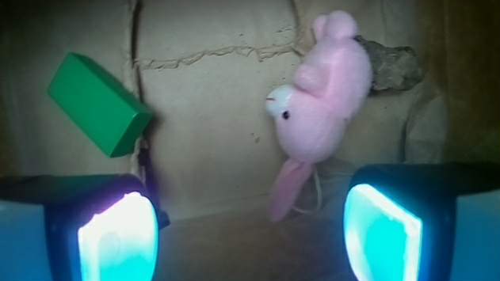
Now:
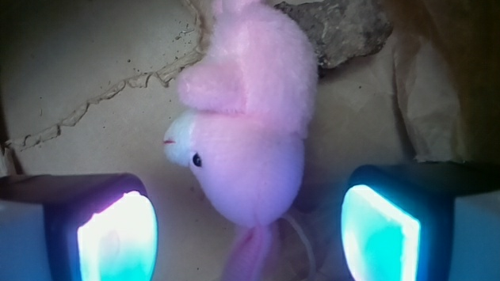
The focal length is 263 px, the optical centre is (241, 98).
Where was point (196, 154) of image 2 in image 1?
[286, 112]
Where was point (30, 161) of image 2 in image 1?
[149, 78]
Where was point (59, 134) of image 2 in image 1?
[176, 67]
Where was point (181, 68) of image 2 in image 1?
[275, 53]
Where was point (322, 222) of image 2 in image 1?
[330, 182]
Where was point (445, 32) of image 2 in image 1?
[453, 94]
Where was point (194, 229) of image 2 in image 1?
[246, 159]
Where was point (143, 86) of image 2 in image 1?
[245, 55]
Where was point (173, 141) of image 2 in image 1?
[274, 99]
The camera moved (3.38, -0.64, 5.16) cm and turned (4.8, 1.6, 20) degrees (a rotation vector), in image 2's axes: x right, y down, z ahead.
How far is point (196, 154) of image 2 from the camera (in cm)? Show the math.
Match in image 1: (286, 112)
Lens distortion: small
With the camera's turn undone = (286, 112) rotated by (-4.8, -1.6, -20) degrees = (285, 119)
Disparity in x = 285 − 196 = 89 px
Pixels from centre = 285 − 241 = 44 px
Depth = (focal length × move right − pixels from centre × move ahead) / disparity = (263 × 3.38 − 44 × 5.16) / 89 = (888.94 − 227.04) / 89 = 661.9 / 89 = 7.4 cm
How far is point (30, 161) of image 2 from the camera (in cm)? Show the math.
Match in image 1: (149, 78)
Lens distortion: too large to triangulate
Estimated depth ≈ 10.9 cm
